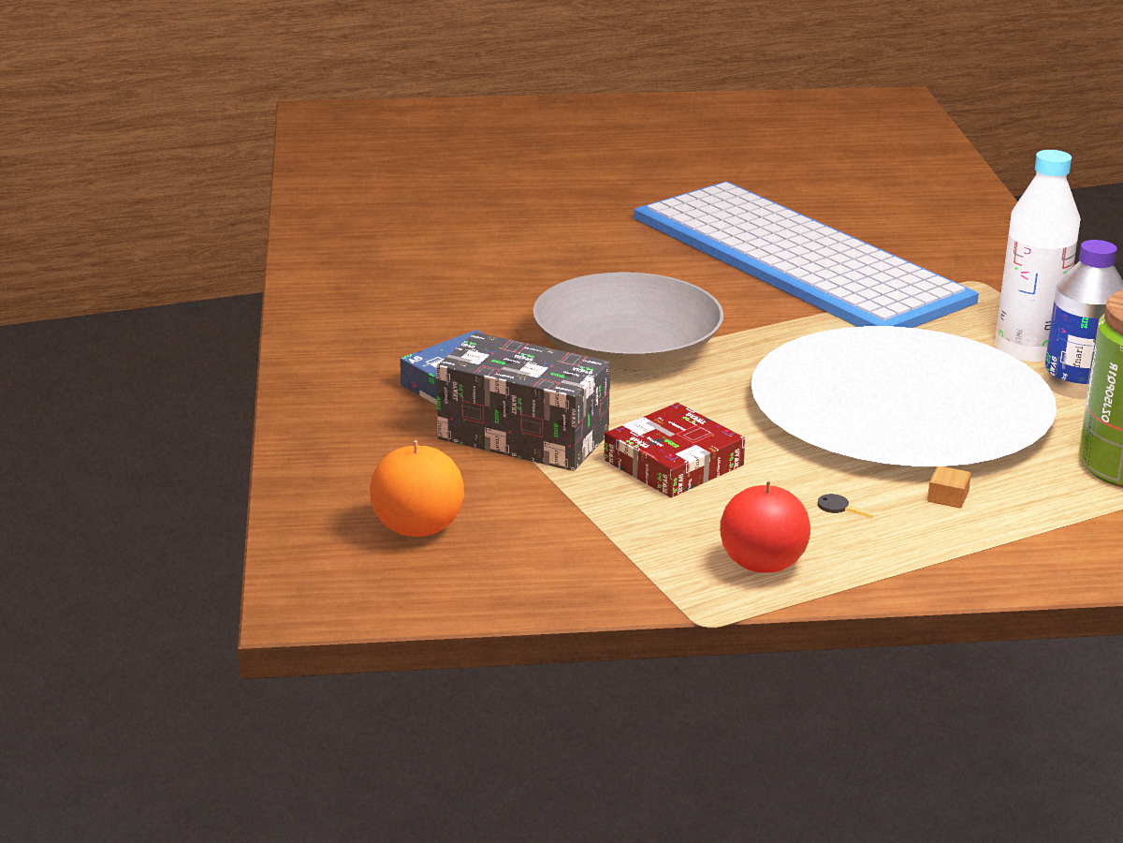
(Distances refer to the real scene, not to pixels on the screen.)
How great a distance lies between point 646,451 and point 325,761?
3.873ft

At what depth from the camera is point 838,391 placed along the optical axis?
68.38 inches

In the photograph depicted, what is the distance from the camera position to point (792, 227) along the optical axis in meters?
2.03

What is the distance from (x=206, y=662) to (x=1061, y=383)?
148.1 cm

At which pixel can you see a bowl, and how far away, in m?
(629,318), 1.854 m

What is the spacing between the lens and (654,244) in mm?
2029

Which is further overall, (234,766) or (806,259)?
(234,766)

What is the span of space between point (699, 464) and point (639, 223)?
0.55 meters

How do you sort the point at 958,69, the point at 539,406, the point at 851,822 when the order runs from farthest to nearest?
the point at 958,69
the point at 851,822
the point at 539,406

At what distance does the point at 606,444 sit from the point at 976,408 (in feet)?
1.09

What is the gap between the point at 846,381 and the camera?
1.75 m

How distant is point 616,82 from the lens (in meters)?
3.96

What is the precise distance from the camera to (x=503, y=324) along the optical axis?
1.86 metres

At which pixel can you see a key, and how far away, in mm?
(839, 505), 1566 mm

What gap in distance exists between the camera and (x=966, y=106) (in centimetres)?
426.1

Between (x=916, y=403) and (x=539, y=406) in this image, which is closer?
(x=539, y=406)

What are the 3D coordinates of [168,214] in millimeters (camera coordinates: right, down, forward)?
(-747, -393, 3783)

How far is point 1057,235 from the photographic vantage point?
1.74m

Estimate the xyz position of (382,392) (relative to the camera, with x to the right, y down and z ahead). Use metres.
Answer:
(-0.156, -0.025, 1.734)
